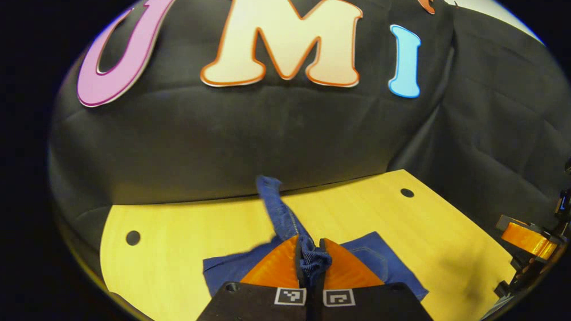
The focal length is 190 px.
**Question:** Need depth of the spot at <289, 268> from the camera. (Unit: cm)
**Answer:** Close to 9.1 cm.

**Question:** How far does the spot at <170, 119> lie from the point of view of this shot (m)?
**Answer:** Close to 0.287 m.

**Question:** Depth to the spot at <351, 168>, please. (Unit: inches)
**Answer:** Depth: 21.7 in.

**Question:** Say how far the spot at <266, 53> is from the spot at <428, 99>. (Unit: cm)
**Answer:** It comes to 61.9 cm.

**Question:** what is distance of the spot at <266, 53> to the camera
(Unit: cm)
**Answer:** Around 28.6 cm.

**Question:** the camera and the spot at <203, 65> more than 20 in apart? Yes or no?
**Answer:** no

